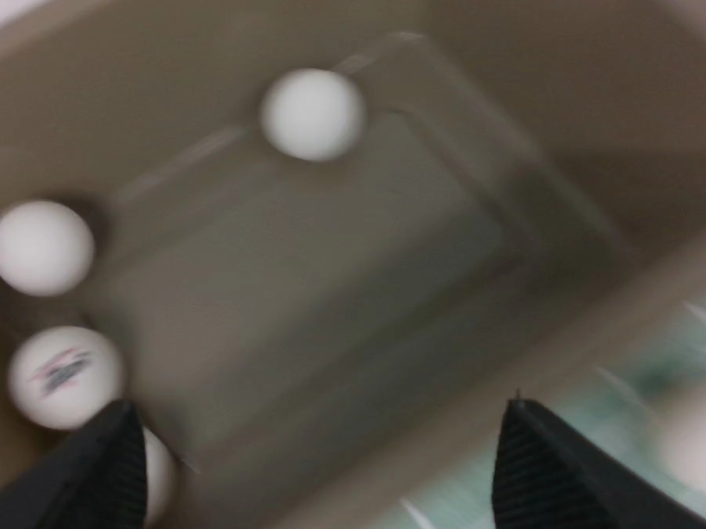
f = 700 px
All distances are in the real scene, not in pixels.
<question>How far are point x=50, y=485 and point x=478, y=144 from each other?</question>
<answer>~29.2 cm</answer>
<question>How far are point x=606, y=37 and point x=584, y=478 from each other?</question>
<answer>~22.9 cm</answer>
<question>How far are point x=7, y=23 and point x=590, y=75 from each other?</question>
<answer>~22.2 cm</answer>
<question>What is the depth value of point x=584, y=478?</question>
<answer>~9.0 cm</answer>
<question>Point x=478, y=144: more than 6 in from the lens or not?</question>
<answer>yes</answer>
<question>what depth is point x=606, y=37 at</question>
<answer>~27.8 cm</answer>
